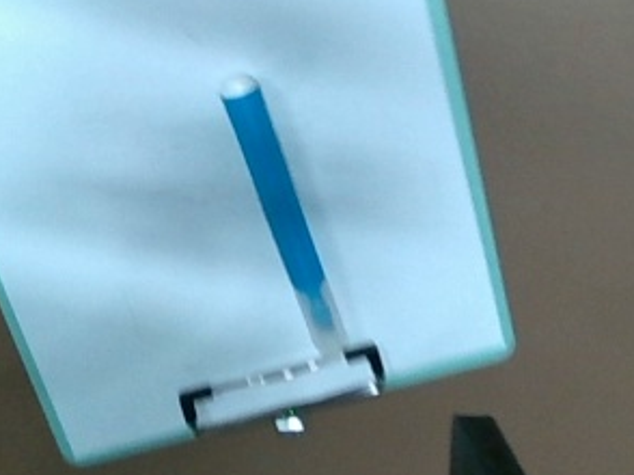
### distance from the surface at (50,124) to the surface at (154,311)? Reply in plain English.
Just about 98 millimeters.

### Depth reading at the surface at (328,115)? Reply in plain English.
Maybe 354 millimeters.

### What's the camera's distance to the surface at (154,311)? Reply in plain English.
About 384 millimeters.

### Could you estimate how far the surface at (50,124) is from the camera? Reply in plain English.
Maybe 345 millimeters.

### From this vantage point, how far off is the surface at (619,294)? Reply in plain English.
Approximately 403 millimeters.

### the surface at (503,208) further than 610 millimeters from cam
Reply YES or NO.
NO

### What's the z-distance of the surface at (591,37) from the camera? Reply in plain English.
Maybe 352 millimeters.

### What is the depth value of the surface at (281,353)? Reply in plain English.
398 millimeters, roughly.

